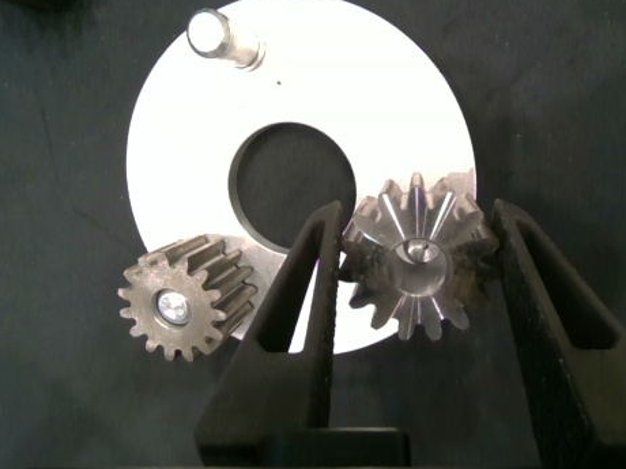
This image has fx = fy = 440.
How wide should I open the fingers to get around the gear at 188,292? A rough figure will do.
40 mm
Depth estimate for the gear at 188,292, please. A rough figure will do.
151 mm
